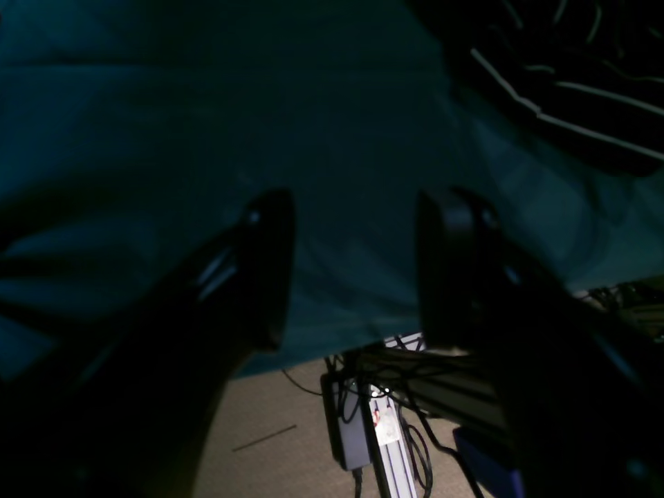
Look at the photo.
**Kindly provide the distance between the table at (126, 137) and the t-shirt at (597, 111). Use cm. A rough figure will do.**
33 cm

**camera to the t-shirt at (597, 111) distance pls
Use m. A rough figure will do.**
0.26 m

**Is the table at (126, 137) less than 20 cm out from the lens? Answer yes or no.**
no

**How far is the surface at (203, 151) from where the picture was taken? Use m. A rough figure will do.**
0.25 m

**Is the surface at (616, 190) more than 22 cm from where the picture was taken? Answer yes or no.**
yes

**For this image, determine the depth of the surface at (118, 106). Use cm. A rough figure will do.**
25 cm

